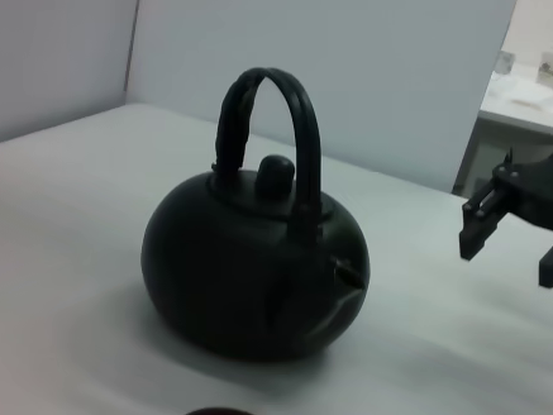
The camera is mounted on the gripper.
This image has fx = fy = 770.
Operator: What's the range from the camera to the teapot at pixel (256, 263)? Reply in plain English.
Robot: Looking through the camera, the teapot at pixel (256, 263) is about 39.6 centimetres away.
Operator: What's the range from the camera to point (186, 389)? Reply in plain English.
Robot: Looking through the camera, point (186, 389) is about 39.7 centimetres away.
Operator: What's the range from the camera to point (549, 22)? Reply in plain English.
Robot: Looking through the camera, point (549, 22) is about 230.7 centimetres away.
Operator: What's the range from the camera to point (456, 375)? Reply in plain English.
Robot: Looking through the camera, point (456, 375) is about 47.2 centimetres away.
